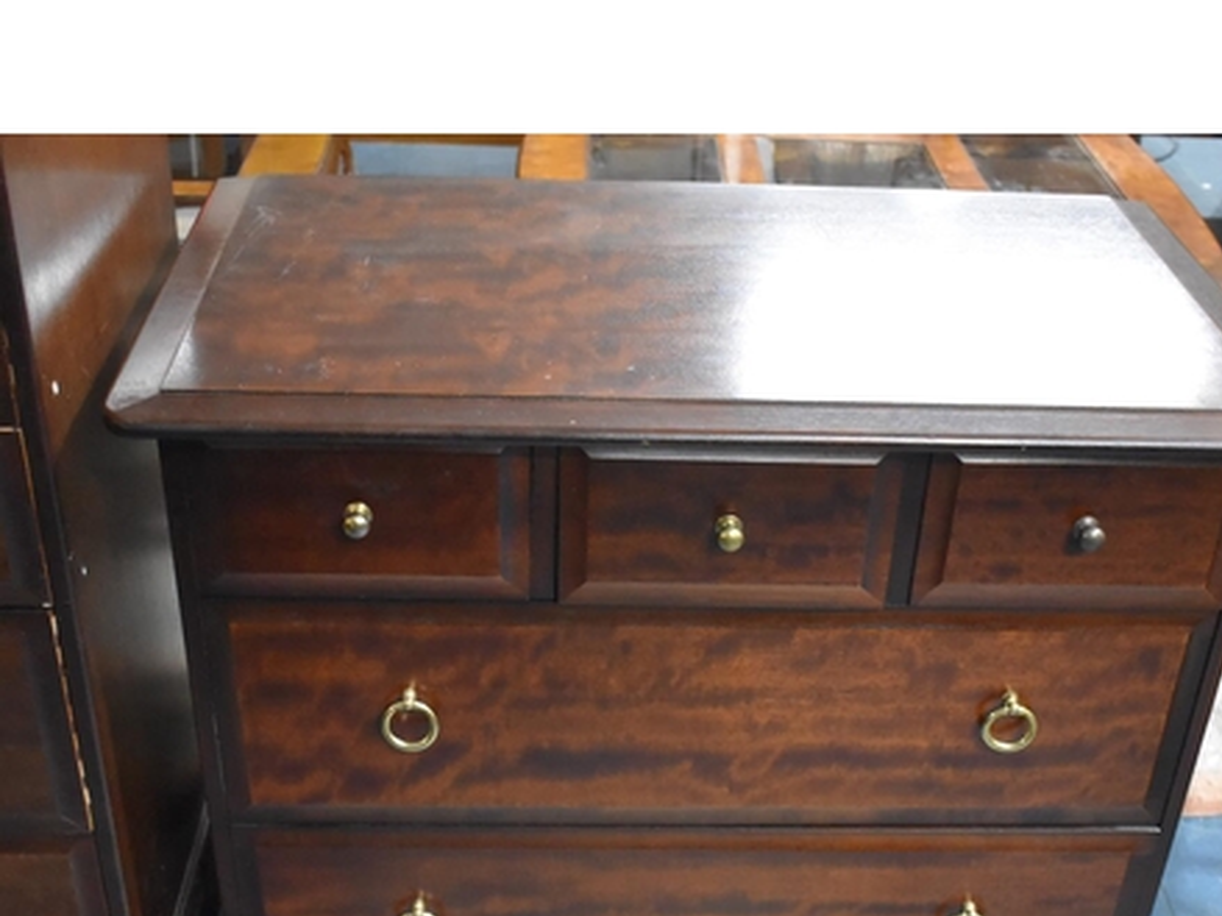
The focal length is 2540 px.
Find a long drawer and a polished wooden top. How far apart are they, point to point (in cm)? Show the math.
Long drawer: pixel (700, 711), depth ≈ 184.4 cm
Polished wooden top: pixel (705, 318), depth ≈ 179.3 cm
Difference across the image ≈ 27.9 cm
Depth difference = 184.4 − 179.3 = 5.1 cm
Distance = √(difference across the image² + depth difference²) = √(27.9² + 5.1²) = 28.4 cm
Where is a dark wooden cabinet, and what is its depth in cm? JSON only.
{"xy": [697, 613], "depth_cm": 179.0}
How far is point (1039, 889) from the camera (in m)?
1.970
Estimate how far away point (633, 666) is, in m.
1.816
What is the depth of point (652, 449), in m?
1.692
